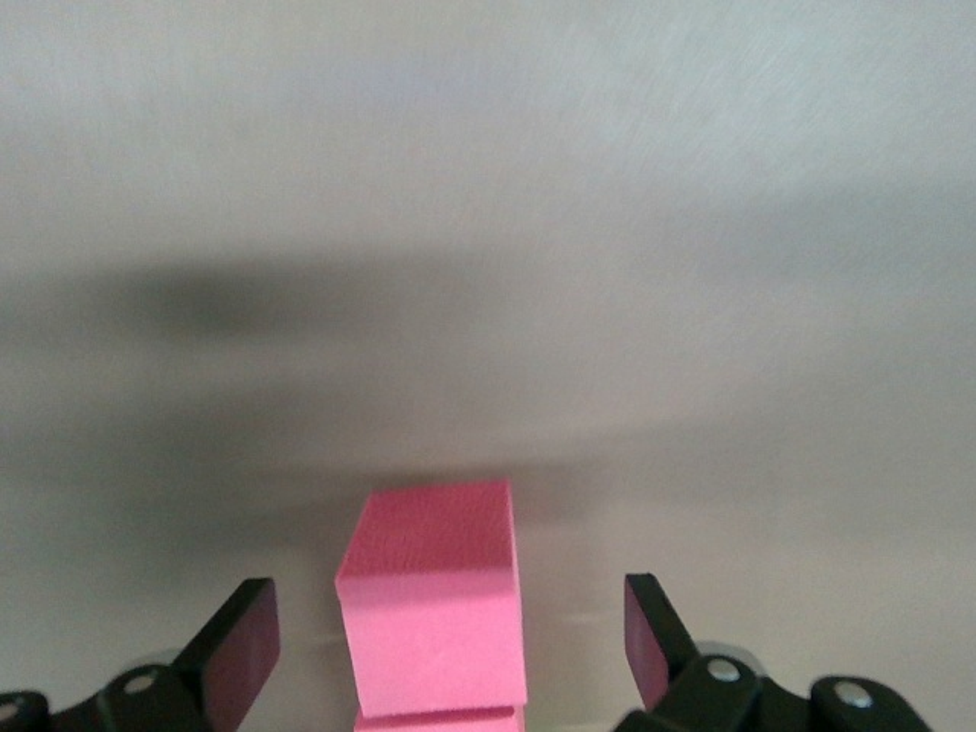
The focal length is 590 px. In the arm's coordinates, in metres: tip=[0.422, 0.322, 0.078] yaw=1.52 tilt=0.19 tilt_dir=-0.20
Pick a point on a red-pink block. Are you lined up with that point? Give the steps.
Red-pink block: at (429, 572)
Spot straight below the gripper: (468, 454)
Error right in the image ≈ -0.010 m
Error up in the image ≈ -0.016 m
Image right, in the arm's axes = (cos(yaw), sin(yaw)) = (cos(1.52), sin(1.52)) = (0.051, 0.999)
Image up, in the arm's axes = (-sin(yaw), cos(yaw)) = (-0.999, 0.051)
Move = error right × image right + error up × image up = -0.010 × (0.051, 0.999) + (-0.016) × (-0.999, 0.051) = (0.015, -0.011) m
Goal = tip + move = (0.422, 0.322) + (0.015, -0.011) = (0.437, 0.311) m
Length of the move = √(0.015² + (-0.011)²) = 0.019 m
Lined up (within 0.02 m)? 0.019 < 0.02, so yes
